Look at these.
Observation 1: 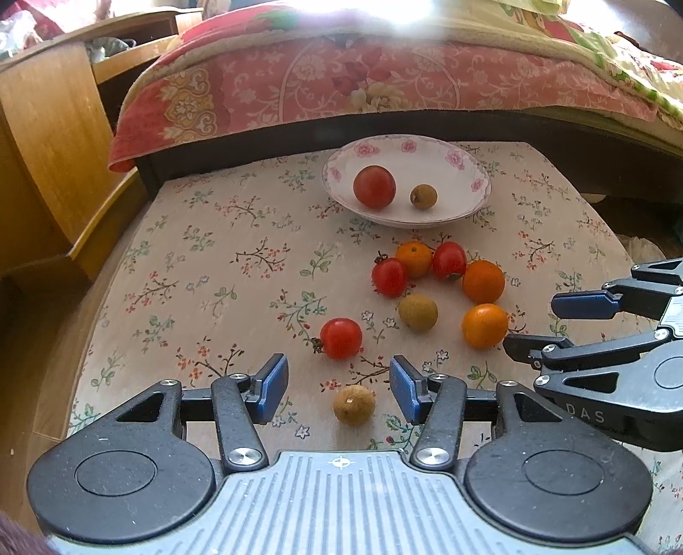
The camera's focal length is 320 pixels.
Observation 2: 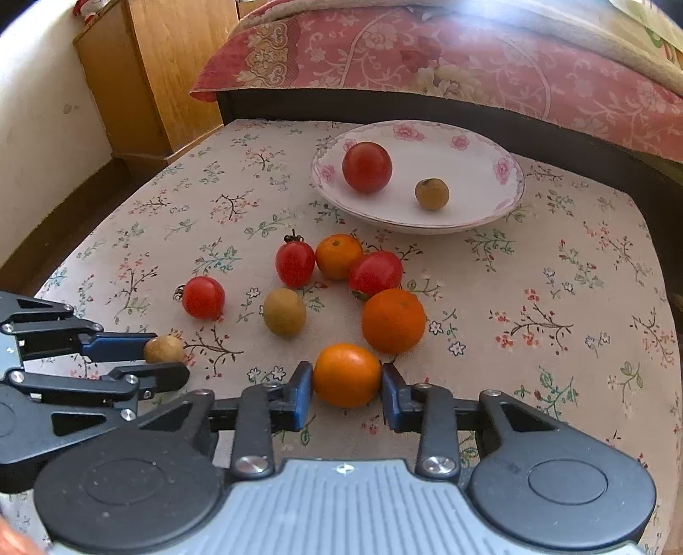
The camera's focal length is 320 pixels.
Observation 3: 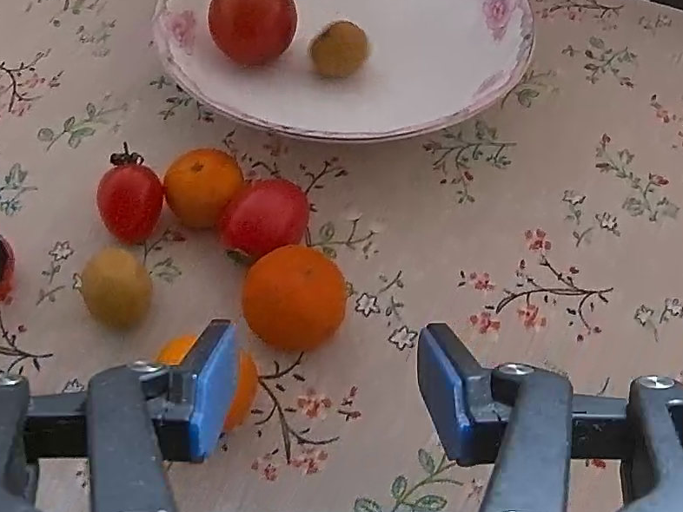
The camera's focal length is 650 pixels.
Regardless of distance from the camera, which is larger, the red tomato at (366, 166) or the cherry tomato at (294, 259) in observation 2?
red tomato
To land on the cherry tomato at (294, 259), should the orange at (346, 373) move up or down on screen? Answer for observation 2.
up
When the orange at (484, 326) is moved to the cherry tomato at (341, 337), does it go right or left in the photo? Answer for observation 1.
left
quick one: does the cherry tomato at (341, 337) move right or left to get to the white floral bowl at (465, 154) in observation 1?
right
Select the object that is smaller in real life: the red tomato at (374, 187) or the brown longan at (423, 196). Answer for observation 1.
brown longan
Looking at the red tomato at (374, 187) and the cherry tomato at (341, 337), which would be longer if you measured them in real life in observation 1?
red tomato
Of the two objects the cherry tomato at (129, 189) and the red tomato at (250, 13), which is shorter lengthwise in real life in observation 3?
cherry tomato
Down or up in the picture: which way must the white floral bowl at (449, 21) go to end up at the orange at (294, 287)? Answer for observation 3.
down
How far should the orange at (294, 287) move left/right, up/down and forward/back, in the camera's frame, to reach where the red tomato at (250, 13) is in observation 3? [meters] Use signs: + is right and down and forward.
-0.024, -0.111, 0.074
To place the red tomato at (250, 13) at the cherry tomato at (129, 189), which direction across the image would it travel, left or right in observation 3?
left
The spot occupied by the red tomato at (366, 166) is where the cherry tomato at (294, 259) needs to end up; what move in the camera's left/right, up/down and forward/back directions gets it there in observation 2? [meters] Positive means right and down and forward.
0.049, -0.079, 0.037
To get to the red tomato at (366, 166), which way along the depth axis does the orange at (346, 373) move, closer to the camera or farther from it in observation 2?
farther
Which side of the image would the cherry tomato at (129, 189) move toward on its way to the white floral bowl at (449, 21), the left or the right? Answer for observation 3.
right
